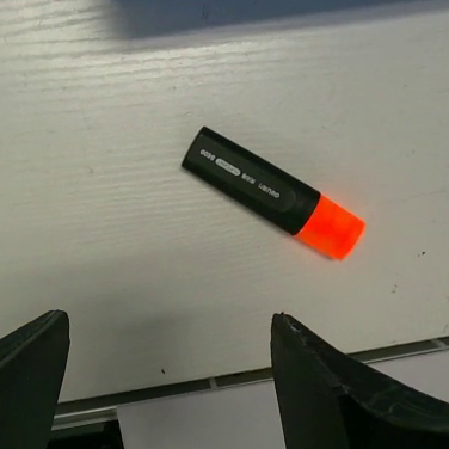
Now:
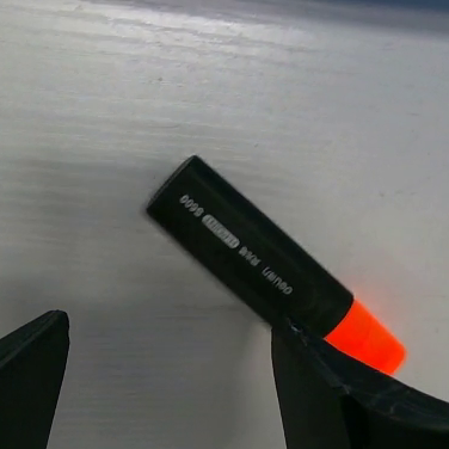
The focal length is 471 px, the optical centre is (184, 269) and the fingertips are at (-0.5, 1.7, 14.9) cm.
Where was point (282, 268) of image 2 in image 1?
[270, 183]
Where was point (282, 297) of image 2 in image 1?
[273, 200]
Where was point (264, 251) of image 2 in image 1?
[257, 174]
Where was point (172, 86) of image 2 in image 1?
[182, 90]
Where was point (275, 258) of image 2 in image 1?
[265, 177]
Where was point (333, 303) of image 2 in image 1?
[307, 199]
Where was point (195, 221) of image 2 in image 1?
[211, 163]
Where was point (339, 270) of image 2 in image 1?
[308, 178]
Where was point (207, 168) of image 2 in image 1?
[212, 132]
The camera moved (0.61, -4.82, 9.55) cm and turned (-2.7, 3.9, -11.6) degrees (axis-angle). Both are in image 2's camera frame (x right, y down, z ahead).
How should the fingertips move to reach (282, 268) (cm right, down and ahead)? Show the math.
Match in image 1: (270, 183)
Lens distortion: small
Corrected for the turn = (270, 183) rotated by (2.7, -3.9, 11.6) degrees = (256, 177)
Shift in y = 177 - 268 = -91 px
Pixels from centre = 177 - 269 = -92 px
Depth = (focal length × move down - pixels from centre × move ahead) / shift = (471 × (-4.82) - (-92) × 9.55) / (-91) = (-2270.22 - (-878.6)) / (-91) = -1391.62 / (-91) = 15.3 cm
Right of the camera = (x - centre x) × depth / focal length = (282 - 184) × 15.3 / 471 = 3.2 cm
Down from the camera = (y - centre y) × depth / focal length = (268 - 269) × 15.3 / 471 = 0.0 cm
Offset = (right, down, depth) - fingertips = (3.2, 0.0, 15.3) - (-0.5, 1.7, 14.9) = (3.7, -1.7, 0.4) cm
Between the fingers? no
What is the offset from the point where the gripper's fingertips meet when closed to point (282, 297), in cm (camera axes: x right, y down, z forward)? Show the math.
Match in image 1: (273, 200)
Lens distortion: small
Corrected for the turn = (273, 200) rotated by (2.7, -3.9, 11.6) degrees = (255, 194)
Shift in y = 194 - 297 = -103 px
Pixels from centre = 194 - 269 = -75 px
Depth = (focal length × move down - pixels from centre × move ahead) / shift = (471 × (-4.82) - (-75) × 9.55) / (-103) = (-2270.22 - (-716.25)) / (-103) = -1553.97 / (-103) = 15.1 cm
Right of the camera = (x - centre x) × depth / focal length = (282 - 184) × 15.1 / 471 = 3.1 cm
Down from the camera = (y - centre y) × depth / focal length = (297 - 269) × 15.1 / 471 = 0.9 cm
Offset = (right, down, depth) - fingertips = (3.1, 0.9, 15.1) - (-0.5, 1.7, 14.9) = (3.6, -0.8, 0.2) cm
Between the fingers? maybe
